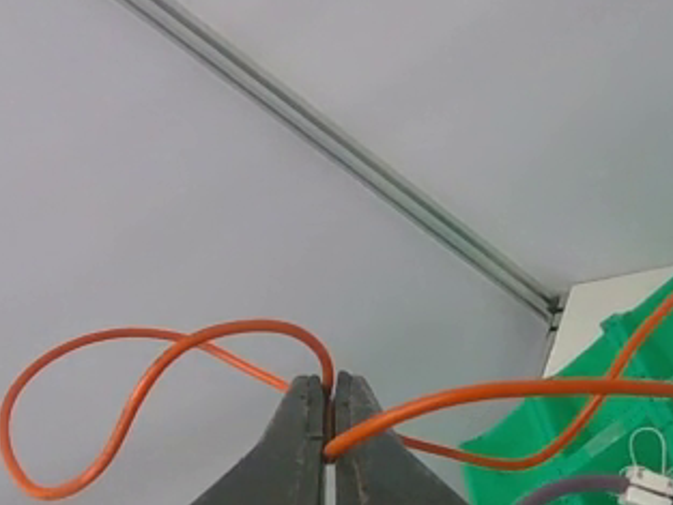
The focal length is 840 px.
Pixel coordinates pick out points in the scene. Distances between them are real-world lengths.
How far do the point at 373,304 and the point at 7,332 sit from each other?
43.9 cm

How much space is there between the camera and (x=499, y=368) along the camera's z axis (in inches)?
45.15

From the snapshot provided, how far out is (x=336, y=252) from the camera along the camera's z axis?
1.043m

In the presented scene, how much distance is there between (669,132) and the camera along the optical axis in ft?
2.709

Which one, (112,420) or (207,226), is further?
(207,226)

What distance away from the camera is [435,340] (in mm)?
1098

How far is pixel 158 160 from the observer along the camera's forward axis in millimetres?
944

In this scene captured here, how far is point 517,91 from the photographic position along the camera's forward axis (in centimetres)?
86.3

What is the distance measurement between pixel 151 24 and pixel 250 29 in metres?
0.117

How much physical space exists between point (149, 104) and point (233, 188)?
5.23 inches

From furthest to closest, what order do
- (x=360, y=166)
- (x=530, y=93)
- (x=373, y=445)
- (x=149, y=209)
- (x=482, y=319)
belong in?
(x=482, y=319) → (x=360, y=166) → (x=149, y=209) → (x=530, y=93) → (x=373, y=445)

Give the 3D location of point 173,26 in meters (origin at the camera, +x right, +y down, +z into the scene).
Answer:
(-0.186, -0.256, 0.965)

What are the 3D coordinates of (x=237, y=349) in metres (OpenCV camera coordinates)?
(-0.112, 0.110, 0.951)

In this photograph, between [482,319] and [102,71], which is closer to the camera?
[102,71]

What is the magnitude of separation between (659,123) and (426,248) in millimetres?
375

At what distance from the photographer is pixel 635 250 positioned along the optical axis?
1.012 m

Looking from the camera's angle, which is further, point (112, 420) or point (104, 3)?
point (104, 3)

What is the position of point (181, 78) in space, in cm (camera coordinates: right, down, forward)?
(-17.9, -20.1, 98.0)

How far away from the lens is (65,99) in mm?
903

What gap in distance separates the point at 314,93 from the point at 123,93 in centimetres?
22.2

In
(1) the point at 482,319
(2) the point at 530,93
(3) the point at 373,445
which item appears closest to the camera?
(3) the point at 373,445

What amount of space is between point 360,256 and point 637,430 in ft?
1.322

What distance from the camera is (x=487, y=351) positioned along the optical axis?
113.9cm
